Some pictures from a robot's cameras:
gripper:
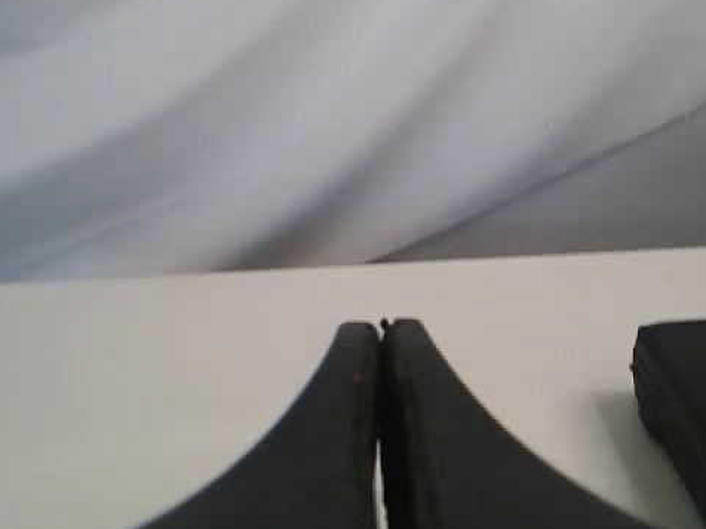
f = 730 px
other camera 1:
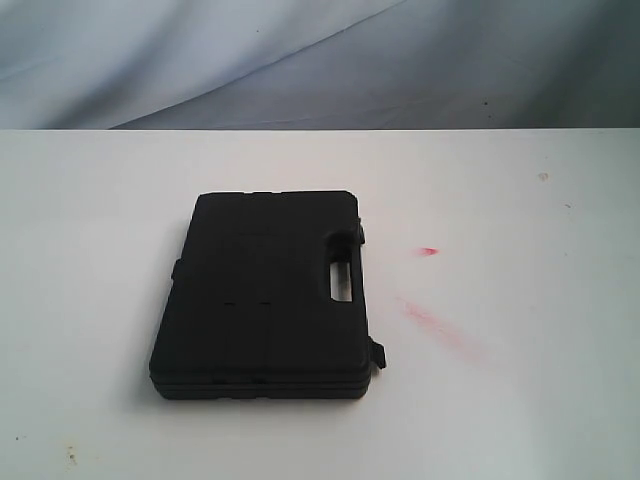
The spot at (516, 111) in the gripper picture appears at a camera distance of 36.0 in.
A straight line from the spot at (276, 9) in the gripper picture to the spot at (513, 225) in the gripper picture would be 16.5 in long.
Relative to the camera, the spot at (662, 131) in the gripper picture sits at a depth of 36.3 in.
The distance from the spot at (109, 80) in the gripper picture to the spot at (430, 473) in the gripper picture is 37.3 in.
